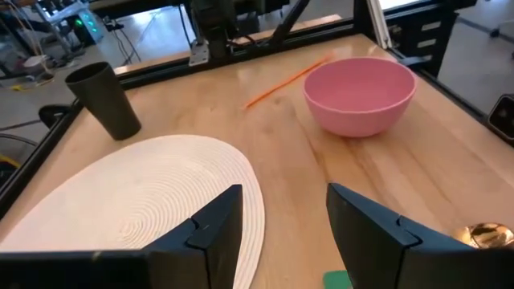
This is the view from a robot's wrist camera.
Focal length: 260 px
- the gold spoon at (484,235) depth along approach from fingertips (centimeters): 10.7
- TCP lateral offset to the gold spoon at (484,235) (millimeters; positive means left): -205
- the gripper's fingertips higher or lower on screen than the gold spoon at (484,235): higher
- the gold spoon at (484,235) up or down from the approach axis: down
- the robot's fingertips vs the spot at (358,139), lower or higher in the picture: lower
